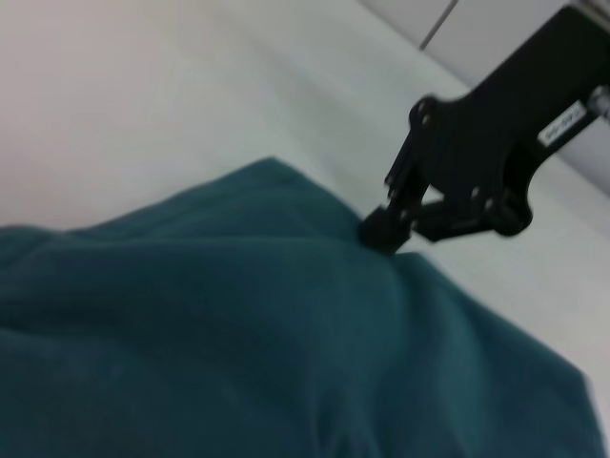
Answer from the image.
Find out if the shirt at (238, 334) is farther than 50 cm from the camera
True or false?
=> False
Which sits closer to the camera, the point at (225, 43) or the point at (71, 63), in this frame?
=> point at (71, 63)
More than 12 cm between the camera and the point at (251, 262)? True or false?
=> True
